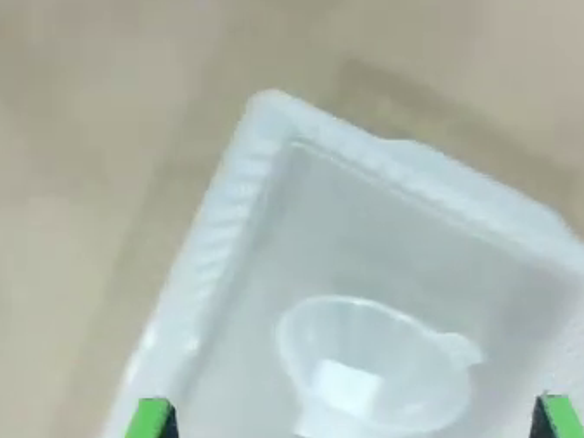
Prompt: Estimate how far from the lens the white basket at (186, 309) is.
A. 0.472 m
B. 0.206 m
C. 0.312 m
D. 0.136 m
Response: C

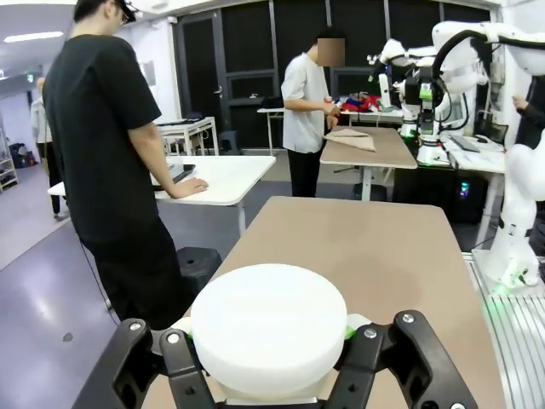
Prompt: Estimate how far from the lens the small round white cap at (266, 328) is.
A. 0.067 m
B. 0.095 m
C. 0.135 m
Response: B

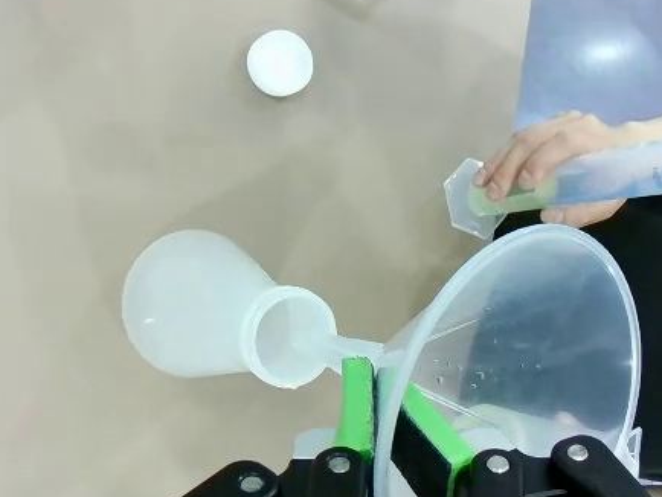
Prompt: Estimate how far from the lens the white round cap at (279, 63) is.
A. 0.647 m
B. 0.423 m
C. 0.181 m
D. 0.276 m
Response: B

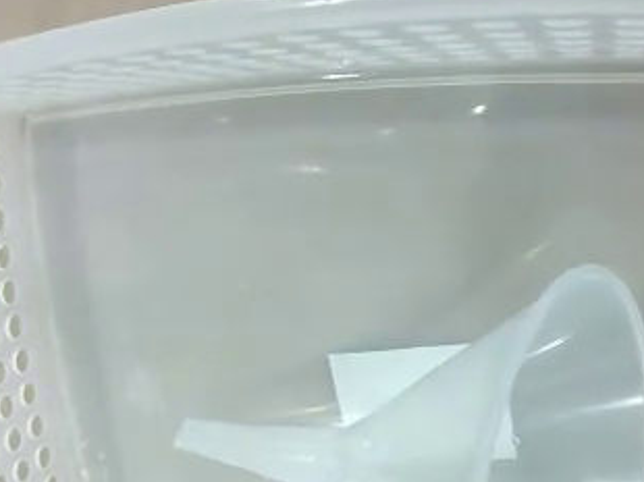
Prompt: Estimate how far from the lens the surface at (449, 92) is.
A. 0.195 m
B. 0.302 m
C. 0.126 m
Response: A

